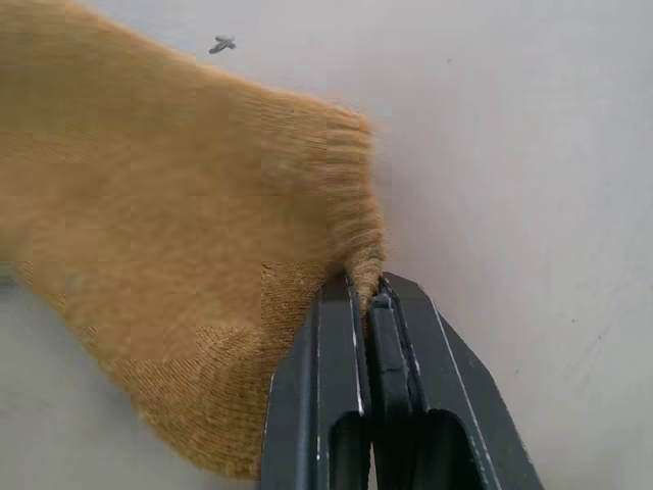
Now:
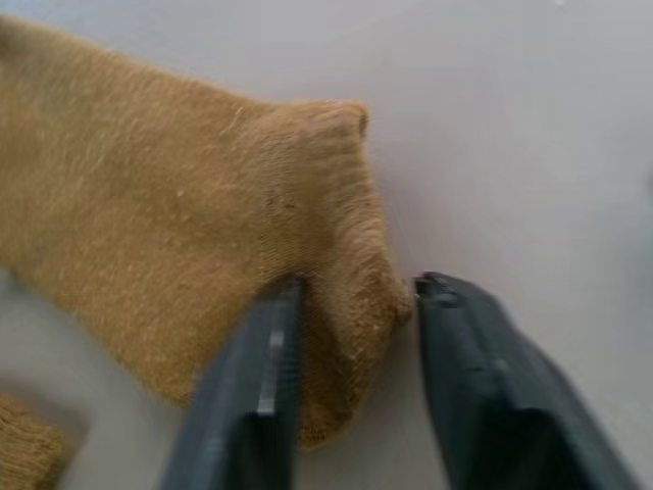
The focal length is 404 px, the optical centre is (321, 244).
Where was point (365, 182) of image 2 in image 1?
moved
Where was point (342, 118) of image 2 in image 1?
moved
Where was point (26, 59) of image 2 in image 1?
out of view
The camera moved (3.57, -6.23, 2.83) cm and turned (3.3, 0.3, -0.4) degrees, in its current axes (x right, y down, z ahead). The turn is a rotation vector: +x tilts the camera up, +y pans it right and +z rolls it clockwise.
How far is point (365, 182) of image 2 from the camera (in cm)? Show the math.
Same point in image 1: it moved, so can't triangulate
Estimated depth ≈ 9.0 cm
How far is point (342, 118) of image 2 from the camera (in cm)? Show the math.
Same point in image 1: it moved, so can't triangulate
Estimated depth ≈ 9.2 cm
